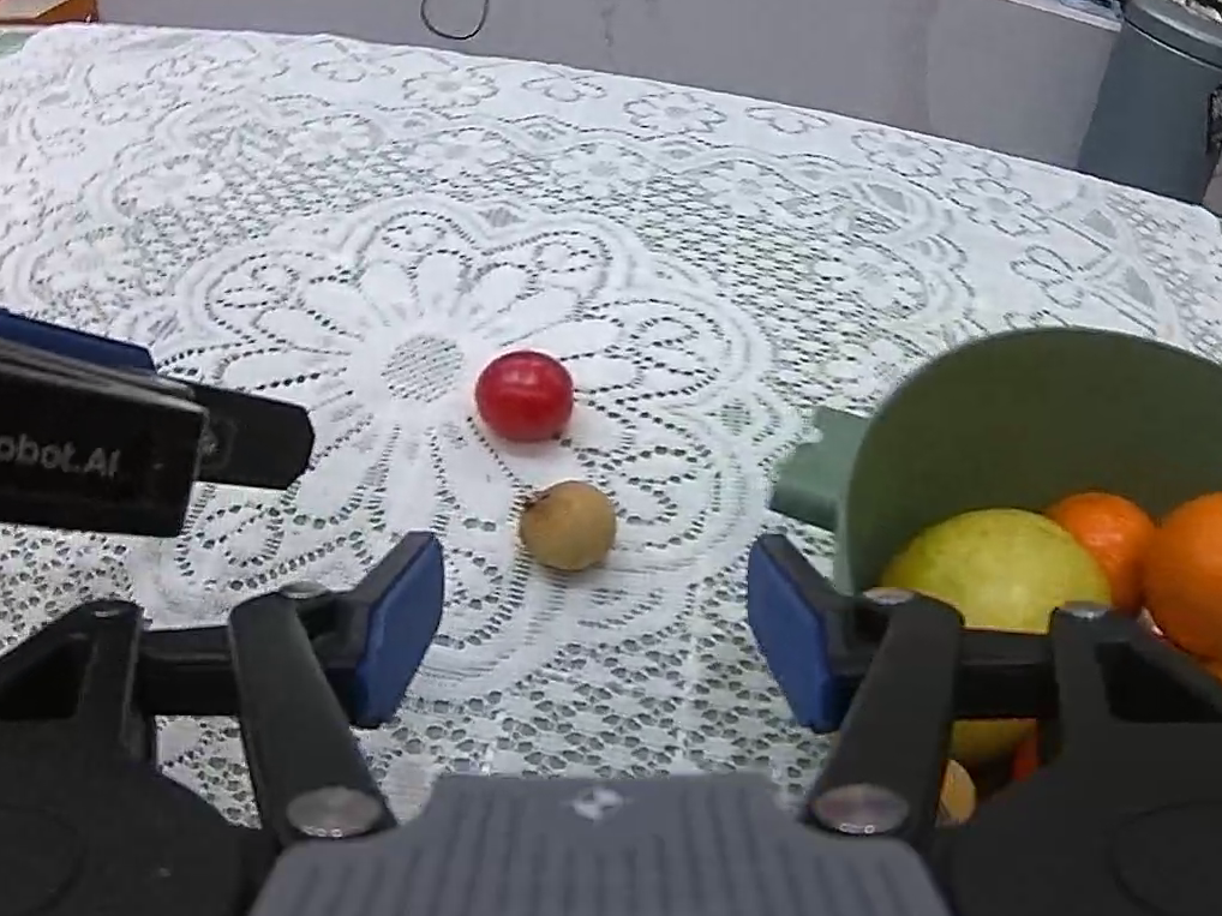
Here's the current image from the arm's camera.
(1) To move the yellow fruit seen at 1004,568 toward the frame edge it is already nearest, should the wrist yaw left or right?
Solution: left
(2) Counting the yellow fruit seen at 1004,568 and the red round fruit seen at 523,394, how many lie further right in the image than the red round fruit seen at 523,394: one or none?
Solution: one
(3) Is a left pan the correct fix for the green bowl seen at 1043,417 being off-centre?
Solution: no
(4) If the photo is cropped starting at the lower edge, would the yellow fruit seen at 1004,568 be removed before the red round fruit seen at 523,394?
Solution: yes
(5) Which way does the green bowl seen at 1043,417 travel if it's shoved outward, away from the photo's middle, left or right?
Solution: right
